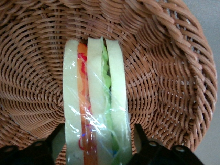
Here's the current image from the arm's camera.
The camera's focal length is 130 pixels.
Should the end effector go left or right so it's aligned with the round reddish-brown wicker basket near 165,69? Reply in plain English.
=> To reach the round reddish-brown wicker basket near 165,69, the hand has to go right.
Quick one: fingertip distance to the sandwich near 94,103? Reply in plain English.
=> The distance separating the sandwich near 94,103 from the fingertips is 7.3 cm.
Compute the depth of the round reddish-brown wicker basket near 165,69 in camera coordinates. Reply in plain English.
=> The camera is separated from the round reddish-brown wicker basket near 165,69 by 13.3 cm.
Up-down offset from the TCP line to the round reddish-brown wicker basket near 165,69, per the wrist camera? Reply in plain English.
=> Viewed through the wrist-mounted camera, the round reddish-brown wicker basket near 165,69 is displaced vertically from the gripper's boresight by 7.2 cm up.
